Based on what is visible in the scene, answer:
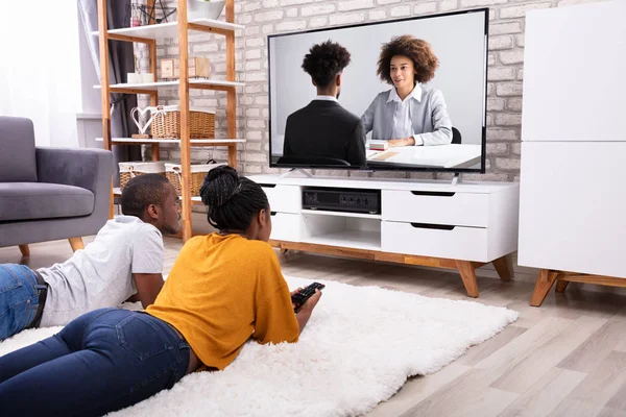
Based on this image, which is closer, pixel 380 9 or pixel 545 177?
pixel 545 177

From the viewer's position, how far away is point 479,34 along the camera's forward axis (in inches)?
114

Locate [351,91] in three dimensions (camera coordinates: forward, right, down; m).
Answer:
(3.36, 0.20, -0.62)

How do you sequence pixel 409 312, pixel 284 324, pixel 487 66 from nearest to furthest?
pixel 284 324 → pixel 409 312 → pixel 487 66

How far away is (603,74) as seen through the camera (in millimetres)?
2416

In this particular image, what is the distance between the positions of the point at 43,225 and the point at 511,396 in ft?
8.17

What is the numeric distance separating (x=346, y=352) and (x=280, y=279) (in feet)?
1.29

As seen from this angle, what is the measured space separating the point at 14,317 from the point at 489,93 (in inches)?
92.3

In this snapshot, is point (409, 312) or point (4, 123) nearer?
point (409, 312)

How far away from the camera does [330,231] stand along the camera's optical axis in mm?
3543

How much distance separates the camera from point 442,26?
3.00m

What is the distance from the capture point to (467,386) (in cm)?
178

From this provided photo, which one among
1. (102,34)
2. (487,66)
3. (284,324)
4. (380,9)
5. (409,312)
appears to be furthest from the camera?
(102,34)

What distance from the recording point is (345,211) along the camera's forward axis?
128 inches

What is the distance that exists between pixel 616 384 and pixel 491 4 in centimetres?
202

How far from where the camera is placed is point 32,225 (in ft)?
10.5

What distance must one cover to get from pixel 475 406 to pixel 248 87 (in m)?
2.98

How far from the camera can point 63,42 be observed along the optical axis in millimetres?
4586

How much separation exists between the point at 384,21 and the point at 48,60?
2.57m

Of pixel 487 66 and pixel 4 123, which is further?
pixel 4 123

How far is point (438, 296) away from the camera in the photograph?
2.85 metres

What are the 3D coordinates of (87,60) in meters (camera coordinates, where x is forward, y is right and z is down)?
(4.73, -1.67, -1.09)

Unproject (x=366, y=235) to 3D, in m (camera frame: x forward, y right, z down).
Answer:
(3.46, 0.29, 0.14)
